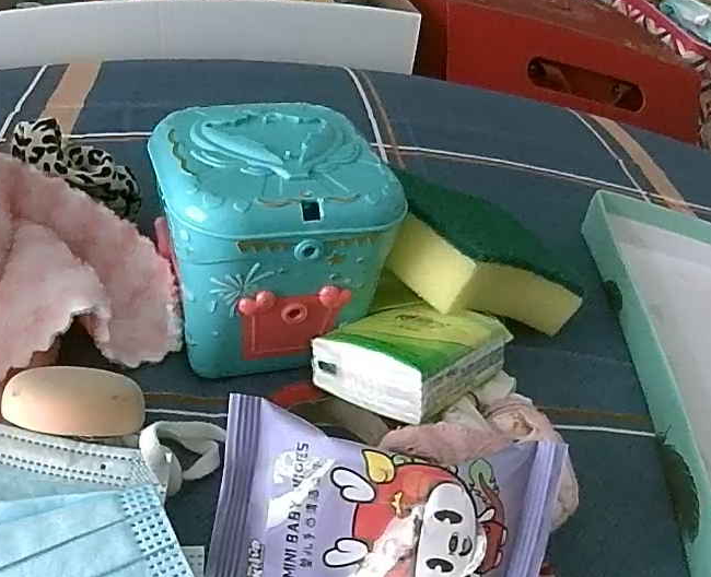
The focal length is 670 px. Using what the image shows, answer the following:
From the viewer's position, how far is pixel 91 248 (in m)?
0.25

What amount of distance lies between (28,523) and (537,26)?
2.173 ft

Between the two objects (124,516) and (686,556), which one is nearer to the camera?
(124,516)

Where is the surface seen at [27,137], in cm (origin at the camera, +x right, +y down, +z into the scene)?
(-12.3, -6.7, 24.3)

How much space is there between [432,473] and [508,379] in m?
0.10

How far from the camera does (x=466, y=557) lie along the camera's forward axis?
0.561 ft

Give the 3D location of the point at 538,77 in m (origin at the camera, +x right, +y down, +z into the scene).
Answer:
(0.198, -0.228, 0.667)

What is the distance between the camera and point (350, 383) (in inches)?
9.12

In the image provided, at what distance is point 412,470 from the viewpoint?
0.582 ft

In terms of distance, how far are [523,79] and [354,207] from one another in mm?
518

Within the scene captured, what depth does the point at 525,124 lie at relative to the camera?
0.51m

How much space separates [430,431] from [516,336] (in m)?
0.11

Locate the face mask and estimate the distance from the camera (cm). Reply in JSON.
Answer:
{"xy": [34, 536], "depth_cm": 16.3}

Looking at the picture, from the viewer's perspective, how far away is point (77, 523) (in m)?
0.17

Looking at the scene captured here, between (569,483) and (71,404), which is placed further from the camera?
(569,483)

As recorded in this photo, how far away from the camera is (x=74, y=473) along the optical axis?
188mm

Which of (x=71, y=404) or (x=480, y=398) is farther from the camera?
(x=480, y=398)

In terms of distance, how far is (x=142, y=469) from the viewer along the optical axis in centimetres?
18.8
